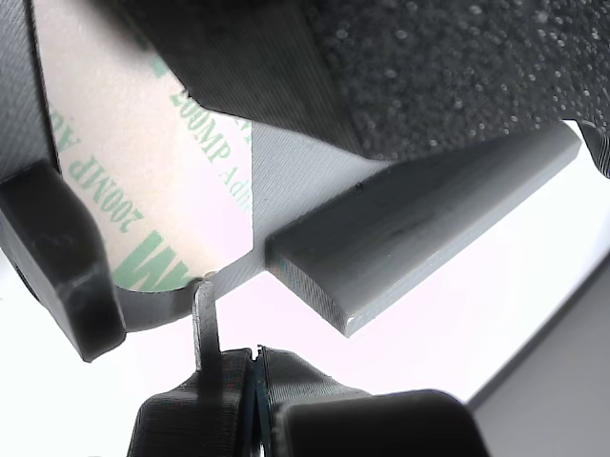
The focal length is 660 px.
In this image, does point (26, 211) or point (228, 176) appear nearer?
point (26, 211)

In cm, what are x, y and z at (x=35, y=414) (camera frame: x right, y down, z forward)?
(-8.2, 5.0, 17.0)

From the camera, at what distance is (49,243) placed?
0.061 metres

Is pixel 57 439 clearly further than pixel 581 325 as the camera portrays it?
No

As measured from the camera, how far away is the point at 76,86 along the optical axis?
0.069 meters

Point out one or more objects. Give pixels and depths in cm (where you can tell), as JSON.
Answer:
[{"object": "gray raised bar", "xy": [419, 219], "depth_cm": 12.3}, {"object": "tan film", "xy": [144, 182]}, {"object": "thin metal blade", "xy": [205, 328]}]

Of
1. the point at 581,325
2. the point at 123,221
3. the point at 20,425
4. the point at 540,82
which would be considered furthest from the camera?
the point at 581,325

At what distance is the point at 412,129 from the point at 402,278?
0.058 m

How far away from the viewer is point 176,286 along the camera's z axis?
0.337 ft

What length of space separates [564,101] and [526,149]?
86 mm

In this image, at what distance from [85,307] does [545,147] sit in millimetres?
116

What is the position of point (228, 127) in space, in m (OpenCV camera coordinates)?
(-0.012, -0.016, 0.091)

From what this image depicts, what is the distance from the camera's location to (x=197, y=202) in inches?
3.76

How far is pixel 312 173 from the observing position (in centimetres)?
11.4

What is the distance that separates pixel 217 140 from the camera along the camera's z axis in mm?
91

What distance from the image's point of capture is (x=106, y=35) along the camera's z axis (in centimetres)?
6.7

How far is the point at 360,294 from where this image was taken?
11.0cm
